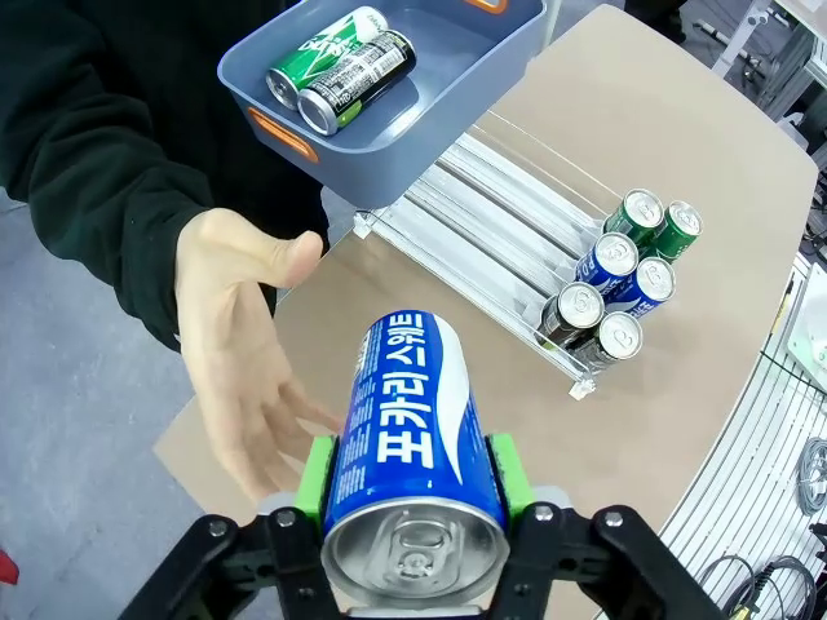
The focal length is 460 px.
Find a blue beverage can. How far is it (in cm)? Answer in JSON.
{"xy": [415, 517], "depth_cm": 10.4}
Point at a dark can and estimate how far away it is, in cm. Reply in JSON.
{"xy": [345, 89], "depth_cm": 38.6}
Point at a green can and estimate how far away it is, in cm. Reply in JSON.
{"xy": [681, 226], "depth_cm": 47.8}
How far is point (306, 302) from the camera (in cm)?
61.0
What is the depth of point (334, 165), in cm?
35.0
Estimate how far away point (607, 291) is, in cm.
51.5
